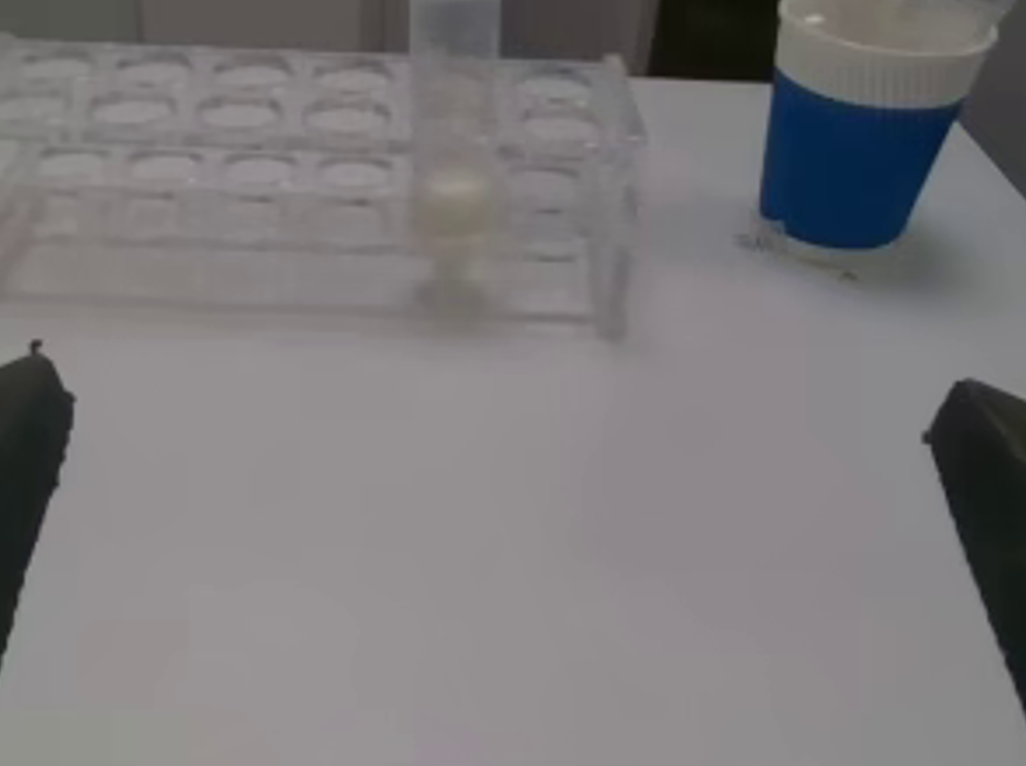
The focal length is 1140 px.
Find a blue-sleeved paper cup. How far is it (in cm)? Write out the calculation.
Location: (870, 82)
Opposite edges: (771, 109), (948, 133)
Span in the image = √((948 - 771)² + (133 - 109)²) = 179 px
Actual span ≈ 6.4 cm
Depth = focal length · actual span / span in the image = 1140 · 6.4 / 179 = 40.8 cm
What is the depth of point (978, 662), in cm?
30.1
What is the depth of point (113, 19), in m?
1.361
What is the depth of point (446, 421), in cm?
37.1
